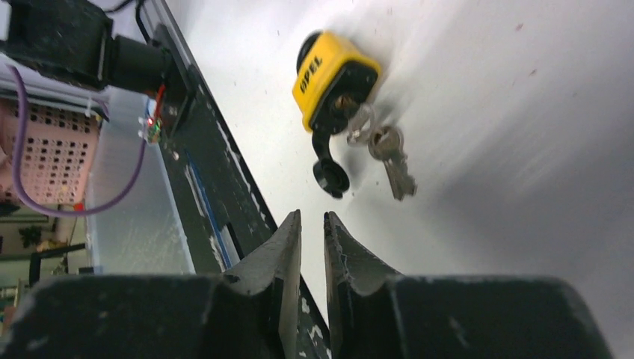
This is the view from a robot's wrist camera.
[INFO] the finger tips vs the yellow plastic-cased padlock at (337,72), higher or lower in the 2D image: lower
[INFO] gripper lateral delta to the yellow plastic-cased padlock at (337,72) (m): right by 0.013
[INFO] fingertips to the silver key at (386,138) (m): 0.057
